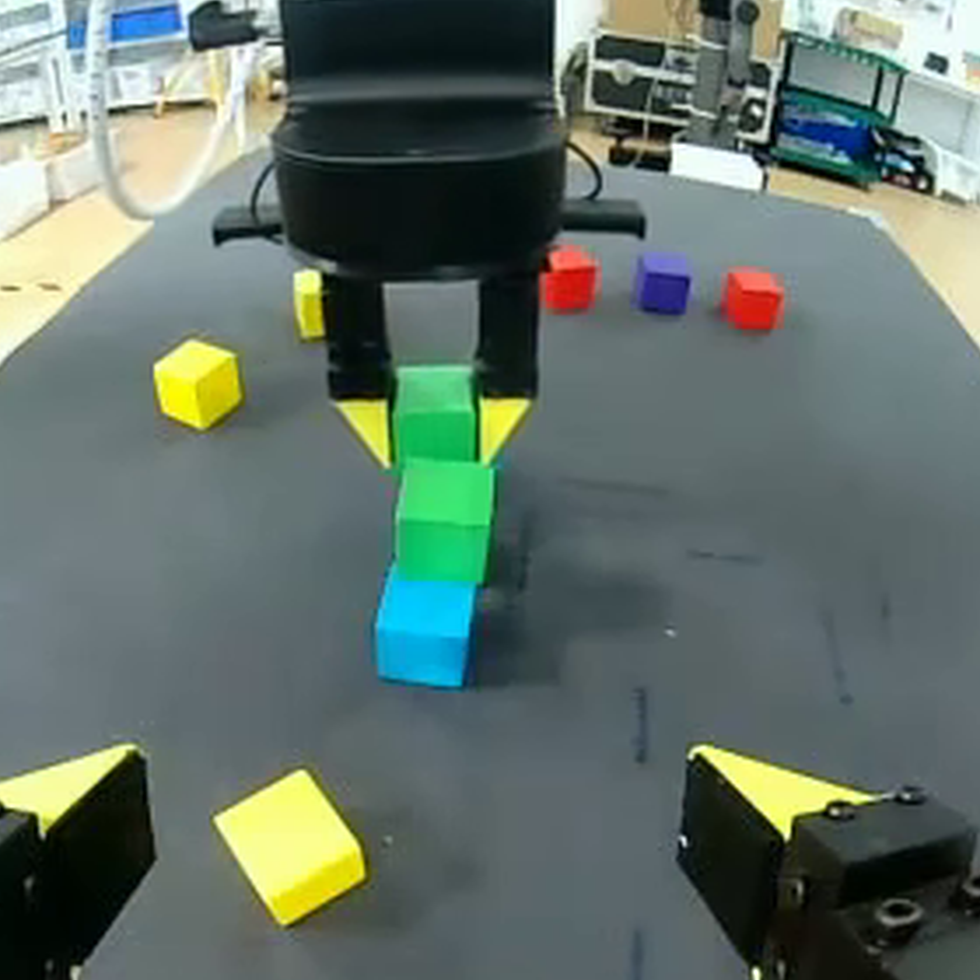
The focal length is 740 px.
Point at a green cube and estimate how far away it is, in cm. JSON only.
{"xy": [446, 498], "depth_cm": 23.8}
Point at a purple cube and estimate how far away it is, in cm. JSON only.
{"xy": [666, 278], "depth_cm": 44.2}
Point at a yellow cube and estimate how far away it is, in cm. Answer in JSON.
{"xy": [299, 855], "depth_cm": 17.8}
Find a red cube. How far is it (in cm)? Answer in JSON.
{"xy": [750, 288], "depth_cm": 43.3}
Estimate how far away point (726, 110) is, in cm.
222.4
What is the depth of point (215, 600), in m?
0.28
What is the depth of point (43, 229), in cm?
251.7
